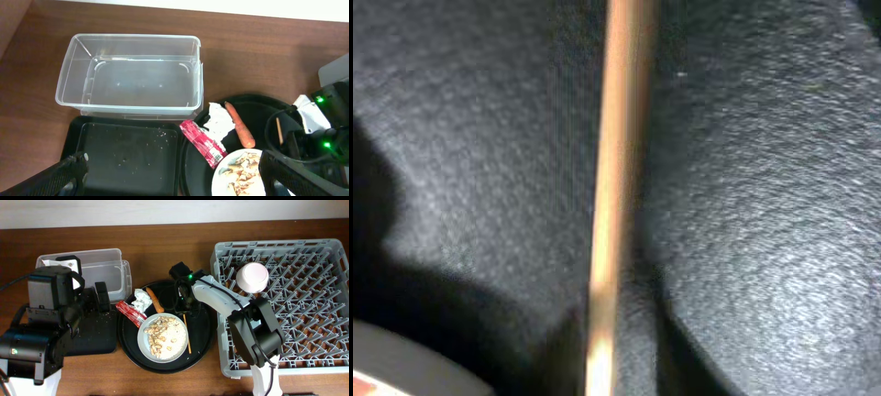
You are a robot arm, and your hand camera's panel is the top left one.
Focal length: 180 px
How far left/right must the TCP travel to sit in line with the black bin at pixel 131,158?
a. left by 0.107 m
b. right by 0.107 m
a.
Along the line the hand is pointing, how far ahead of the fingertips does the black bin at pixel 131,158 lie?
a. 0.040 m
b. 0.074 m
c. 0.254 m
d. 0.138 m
c.
